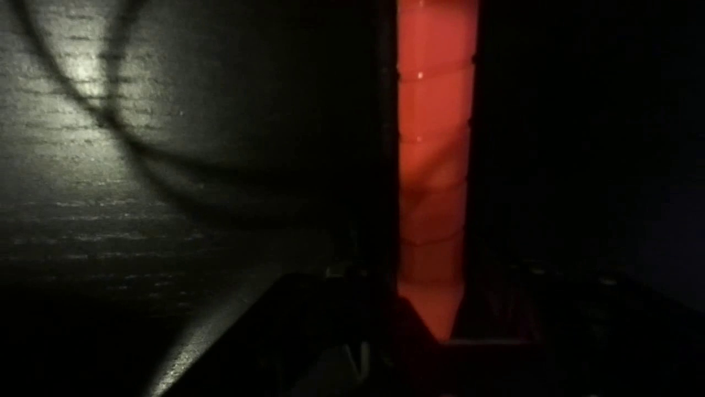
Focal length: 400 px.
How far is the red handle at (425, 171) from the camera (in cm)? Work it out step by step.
Real size ~ 2.4 cm
Edge pixels: (399, 171), (467, 171)
Size in pixels = 467 - 399 = 68 px
Distance = focal length * real size / size in pixels = 400 * 2.4 / 68 = 14.1 cm
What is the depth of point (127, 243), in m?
0.16
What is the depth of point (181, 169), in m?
0.15
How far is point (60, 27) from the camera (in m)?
0.13
